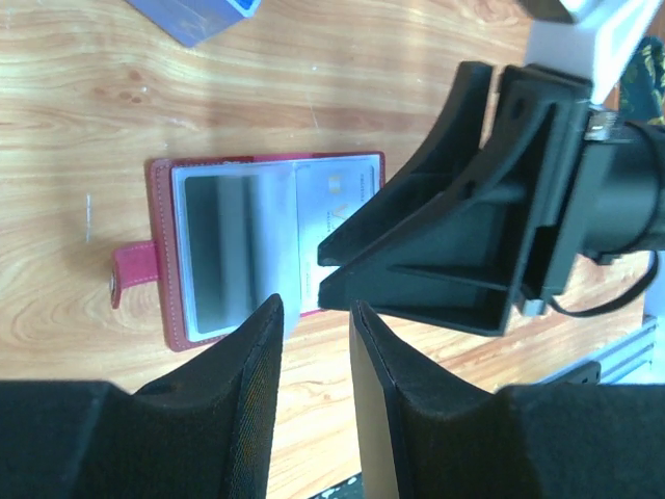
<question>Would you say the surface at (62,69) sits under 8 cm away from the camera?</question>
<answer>No.</answer>
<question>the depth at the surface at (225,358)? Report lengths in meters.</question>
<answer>0.092 m.</answer>
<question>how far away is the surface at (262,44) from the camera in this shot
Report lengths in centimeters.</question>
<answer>25.4 cm.</answer>
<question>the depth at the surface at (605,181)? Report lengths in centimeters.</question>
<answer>17.7 cm.</answer>
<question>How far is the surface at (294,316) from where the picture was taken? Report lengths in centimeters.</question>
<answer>28.4 cm.</answer>
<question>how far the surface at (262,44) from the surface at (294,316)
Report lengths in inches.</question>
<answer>6.4 in.</answer>
